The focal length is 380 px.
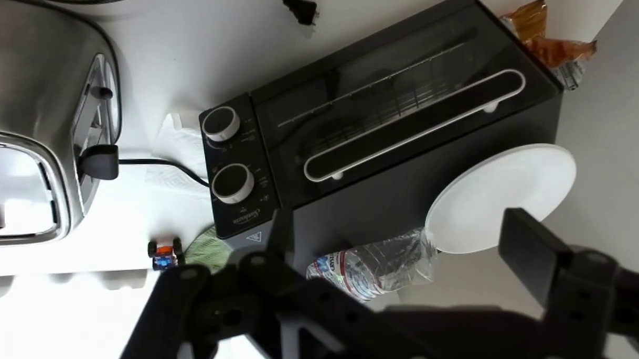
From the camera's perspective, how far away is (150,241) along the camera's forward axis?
685 millimetres

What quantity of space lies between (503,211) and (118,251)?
62.3 centimetres

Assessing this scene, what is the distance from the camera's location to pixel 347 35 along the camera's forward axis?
487 mm

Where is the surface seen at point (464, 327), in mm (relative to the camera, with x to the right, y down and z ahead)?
(34, 35, 90)

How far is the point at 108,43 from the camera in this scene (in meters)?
0.424

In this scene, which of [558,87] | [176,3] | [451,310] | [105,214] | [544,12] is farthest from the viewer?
[105,214]

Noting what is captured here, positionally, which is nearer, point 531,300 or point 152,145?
point 152,145

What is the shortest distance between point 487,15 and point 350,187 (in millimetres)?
260

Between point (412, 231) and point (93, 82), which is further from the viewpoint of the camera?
point (412, 231)

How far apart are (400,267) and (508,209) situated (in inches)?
11.78

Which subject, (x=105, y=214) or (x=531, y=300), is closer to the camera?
(x=105, y=214)

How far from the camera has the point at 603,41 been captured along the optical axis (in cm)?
98.4

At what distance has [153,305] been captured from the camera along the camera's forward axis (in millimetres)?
96

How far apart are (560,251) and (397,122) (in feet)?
0.758

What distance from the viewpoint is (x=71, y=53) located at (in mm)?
364

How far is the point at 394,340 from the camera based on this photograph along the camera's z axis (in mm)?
75

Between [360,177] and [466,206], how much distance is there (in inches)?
5.51

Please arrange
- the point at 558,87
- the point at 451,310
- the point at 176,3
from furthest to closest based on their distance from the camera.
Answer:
the point at 176,3
the point at 558,87
the point at 451,310

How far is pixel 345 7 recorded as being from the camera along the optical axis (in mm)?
460

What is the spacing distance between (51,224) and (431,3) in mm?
481

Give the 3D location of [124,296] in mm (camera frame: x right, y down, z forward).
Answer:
(-356, 214, 712)

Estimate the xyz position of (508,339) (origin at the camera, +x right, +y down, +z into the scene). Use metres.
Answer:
(0.043, 0.036, 0.086)

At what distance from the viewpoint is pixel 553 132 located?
1.260 feet
